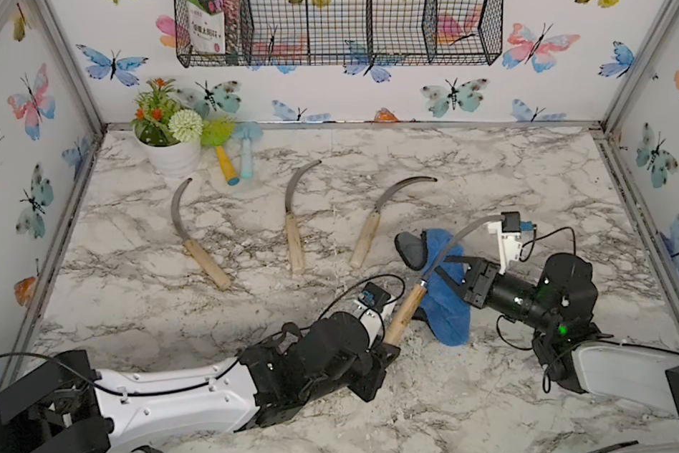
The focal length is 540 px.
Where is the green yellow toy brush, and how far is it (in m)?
(217, 134), 1.201 m
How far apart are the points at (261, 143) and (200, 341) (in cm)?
46.4
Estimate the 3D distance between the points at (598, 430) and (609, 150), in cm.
64.1
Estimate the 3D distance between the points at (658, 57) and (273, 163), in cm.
81.9
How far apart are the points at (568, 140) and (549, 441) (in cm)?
65.3
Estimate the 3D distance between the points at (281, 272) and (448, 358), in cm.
32.9
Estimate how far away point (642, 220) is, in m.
1.121
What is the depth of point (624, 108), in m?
1.198
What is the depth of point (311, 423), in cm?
83.3
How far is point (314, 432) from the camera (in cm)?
82.5
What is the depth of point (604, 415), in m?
0.837
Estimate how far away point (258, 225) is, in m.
1.067
